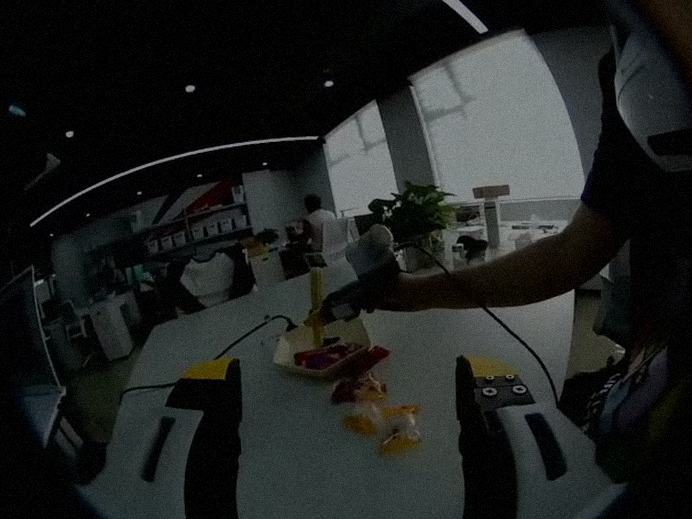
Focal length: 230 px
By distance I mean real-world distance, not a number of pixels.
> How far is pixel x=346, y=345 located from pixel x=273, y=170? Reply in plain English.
It's about 5373 mm.
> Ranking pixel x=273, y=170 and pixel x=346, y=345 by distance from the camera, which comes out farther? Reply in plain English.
Pixel x=273, y=170 sits farther back.
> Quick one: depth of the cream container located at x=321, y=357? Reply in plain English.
Maybe 404 mm.
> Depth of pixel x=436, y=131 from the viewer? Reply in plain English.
It's roughly 2214 mm from the lens.
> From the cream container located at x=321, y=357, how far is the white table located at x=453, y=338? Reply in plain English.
It comes to 258 mm.
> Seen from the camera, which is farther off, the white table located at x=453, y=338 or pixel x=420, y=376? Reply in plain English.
The white table located at x=453, y=338 sits farther back.
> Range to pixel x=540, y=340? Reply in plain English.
Close to 286 mm.
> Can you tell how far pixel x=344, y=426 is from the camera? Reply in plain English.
Maybe 256 mm.
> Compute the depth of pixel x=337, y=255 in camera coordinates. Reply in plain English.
About 2799 mm from the camera.
